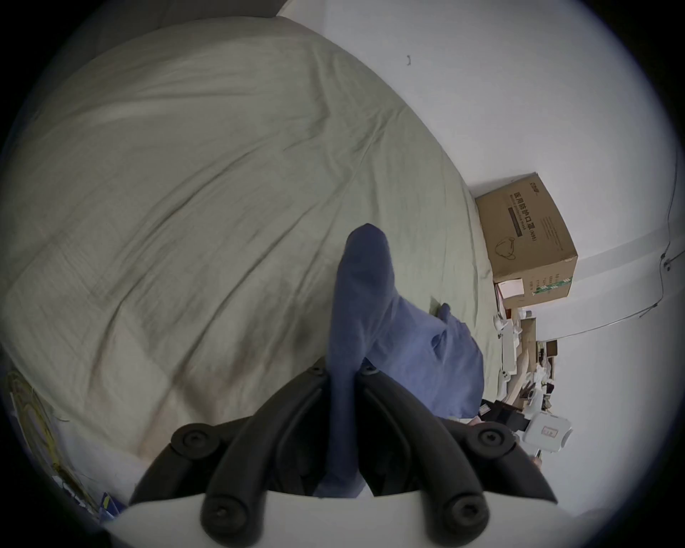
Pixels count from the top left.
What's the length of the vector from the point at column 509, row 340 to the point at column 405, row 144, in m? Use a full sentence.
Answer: The point at column 509, row 340 and the point at column 405, row 144 are 1.021 m apart.
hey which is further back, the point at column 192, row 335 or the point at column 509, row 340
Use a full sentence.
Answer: Of the point at column 192, row 335 and the point at column 509, row 340, the one sitting further away is the point at column 509, row 340.
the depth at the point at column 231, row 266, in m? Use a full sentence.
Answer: The distance from the camera to the point at column 231, row 266 is 0.129 m.
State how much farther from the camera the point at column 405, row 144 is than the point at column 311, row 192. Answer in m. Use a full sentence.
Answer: The depth gap between the point at column 311, row 192 and the farther point at column 405, row 144 is 0.242 m.
